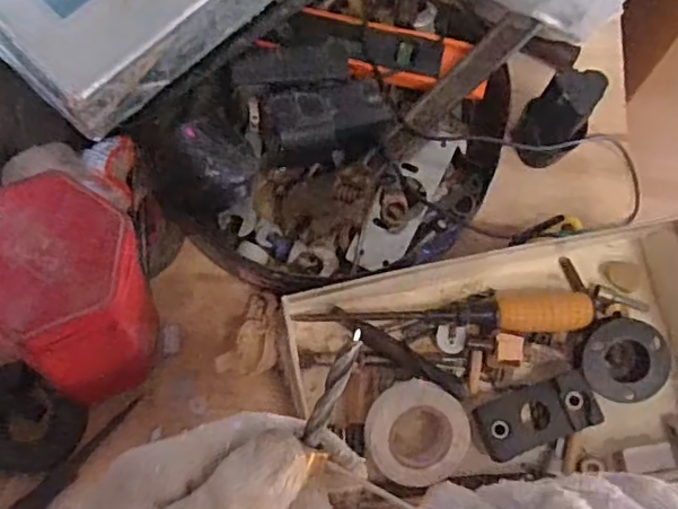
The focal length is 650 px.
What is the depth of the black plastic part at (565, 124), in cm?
49.6
